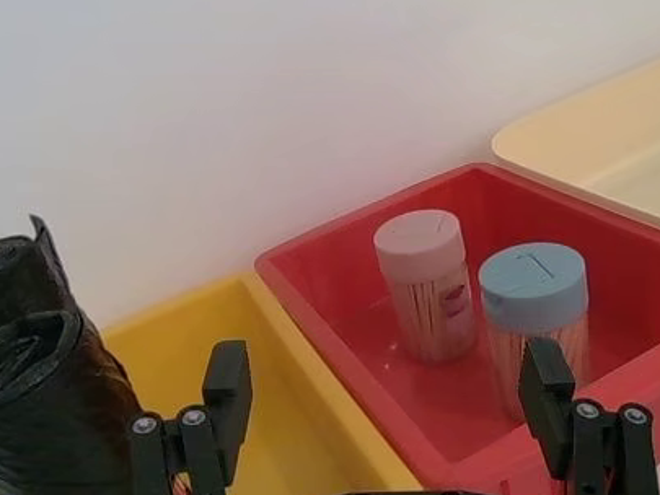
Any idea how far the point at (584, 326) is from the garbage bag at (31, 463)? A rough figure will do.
23 cm.
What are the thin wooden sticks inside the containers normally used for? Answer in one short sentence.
They look like toothpicks, which are used to clean between teeth or pick up small bits of food.
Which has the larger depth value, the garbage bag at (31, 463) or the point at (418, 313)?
The point at (418, 313).
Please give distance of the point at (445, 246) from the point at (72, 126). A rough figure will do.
22 cm.
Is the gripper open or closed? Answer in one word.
Open
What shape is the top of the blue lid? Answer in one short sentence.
The top of the blue lid is round.
